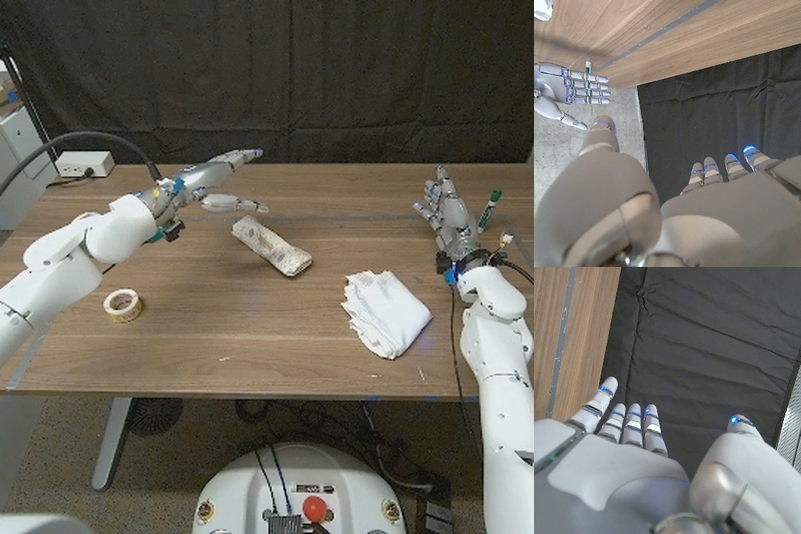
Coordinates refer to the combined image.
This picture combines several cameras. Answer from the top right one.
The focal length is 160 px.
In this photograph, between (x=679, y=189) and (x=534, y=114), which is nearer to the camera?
(x=534, y=114)

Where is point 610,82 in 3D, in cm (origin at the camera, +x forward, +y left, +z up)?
(84.1, 28.5, 23.3)

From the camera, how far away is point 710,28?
36.3 cm

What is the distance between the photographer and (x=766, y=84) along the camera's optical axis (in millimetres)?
528

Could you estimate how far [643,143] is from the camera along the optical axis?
1.060 meters

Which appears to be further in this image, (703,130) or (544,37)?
(703,130)

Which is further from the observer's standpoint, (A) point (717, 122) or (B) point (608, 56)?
(A) point (717, 122)

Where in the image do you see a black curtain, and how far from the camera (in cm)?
(787, 96), 49.3 cm

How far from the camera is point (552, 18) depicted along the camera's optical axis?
1.147ft

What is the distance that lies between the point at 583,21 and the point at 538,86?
215 millimetres

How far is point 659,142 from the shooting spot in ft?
3.154

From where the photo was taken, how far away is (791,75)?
47.9cm

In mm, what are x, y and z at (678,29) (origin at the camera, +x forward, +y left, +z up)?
(373, -24, 209)

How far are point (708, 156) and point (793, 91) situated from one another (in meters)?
0.372

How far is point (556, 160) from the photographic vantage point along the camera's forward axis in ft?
2.440

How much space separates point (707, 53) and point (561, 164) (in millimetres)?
744

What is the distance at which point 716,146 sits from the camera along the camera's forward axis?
69.0 centimetres

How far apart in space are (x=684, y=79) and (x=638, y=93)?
1.229 ft
